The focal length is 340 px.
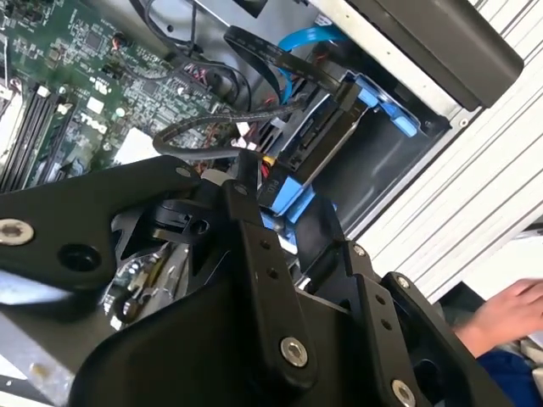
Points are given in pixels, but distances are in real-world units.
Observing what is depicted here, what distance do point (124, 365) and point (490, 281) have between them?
709 millimetres

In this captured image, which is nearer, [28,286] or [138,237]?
[28,286]

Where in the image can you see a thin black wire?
(200, 154)

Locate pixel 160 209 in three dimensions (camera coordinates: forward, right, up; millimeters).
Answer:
(97, -32, -2)

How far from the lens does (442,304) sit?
0.76m

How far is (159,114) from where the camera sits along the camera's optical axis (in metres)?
0.33

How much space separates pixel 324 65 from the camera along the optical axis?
0.772 feet

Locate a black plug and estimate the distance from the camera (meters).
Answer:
(349, 85), 0.170 meters

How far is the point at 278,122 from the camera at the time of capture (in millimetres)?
253

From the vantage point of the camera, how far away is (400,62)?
0.570ft

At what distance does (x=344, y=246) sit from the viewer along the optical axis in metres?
0.13

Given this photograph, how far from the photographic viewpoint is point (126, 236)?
8.9 cm

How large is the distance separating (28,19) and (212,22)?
15.9 centimetres

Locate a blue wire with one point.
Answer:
(297, 41)

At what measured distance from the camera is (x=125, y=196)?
3.39 inches

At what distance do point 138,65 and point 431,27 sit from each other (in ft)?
0.83

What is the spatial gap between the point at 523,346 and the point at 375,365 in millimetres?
903

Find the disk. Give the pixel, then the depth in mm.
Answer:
(335, 140), 214 mm

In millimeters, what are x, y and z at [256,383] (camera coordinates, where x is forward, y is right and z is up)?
(62, -3, -34)

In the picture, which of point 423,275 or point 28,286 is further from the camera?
point 423,275

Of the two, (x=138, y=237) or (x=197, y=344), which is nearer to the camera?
(x=197, y=344)
